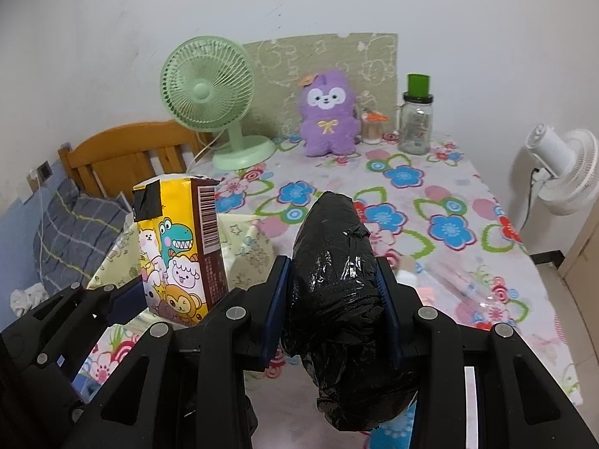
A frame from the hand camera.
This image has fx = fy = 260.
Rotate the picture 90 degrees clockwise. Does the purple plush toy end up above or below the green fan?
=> below
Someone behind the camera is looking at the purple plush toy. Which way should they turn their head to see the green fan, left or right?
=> left
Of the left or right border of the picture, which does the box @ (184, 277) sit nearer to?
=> left
